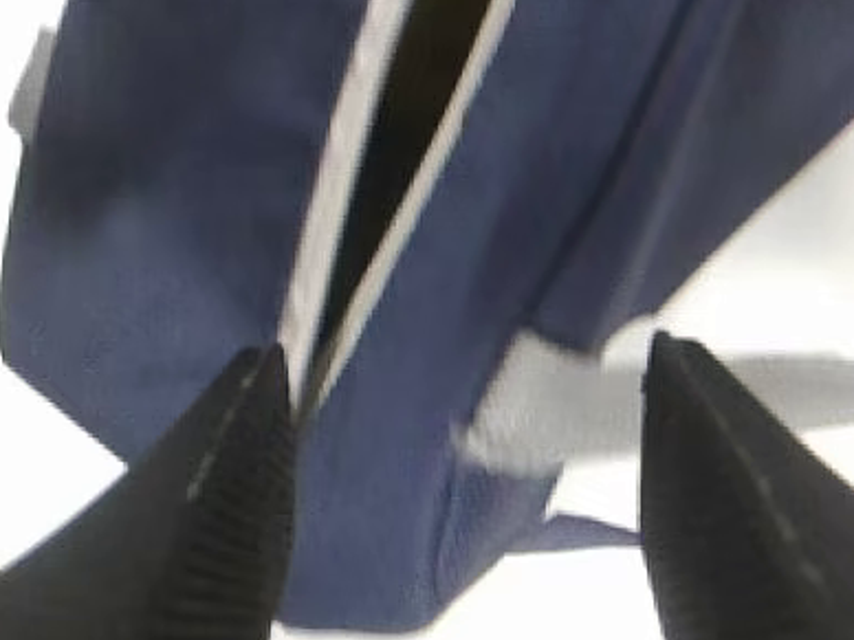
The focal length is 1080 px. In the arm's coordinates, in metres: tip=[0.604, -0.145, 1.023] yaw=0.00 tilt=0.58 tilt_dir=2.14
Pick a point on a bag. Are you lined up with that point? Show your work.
Bag: pixel (205, 36)
Going straight down, the gripper lands at: (539, 384)
Gap right in the image ~ -0.051 m
Gap up in the image ~ 0.053 m
Image right, in the arm's axes = (cos(yaw), sin(yaw)) = (cos(0.00), sin(0.00)) = (1.000, 0.000)
Image up, in the arm's axes = (-sin(yaw), cos(yaw)) = (0.000, 1.000)
Move = gap right * image right + gap up * image up = -0.051 * (1.000, 0.000) + 0.053 * (0.000, 1.000) = (-0.051, 0.053) m
Target = tip + move = (0.604, -0.145) + (-0.051, 0.053) = (0.553, -0.092) m
Distance to move = sqrt((-0.051)**2 + 0.053**2) = 0.074 m
Lined up (within 0.02 m)? 0.074 >= 0.02, so no
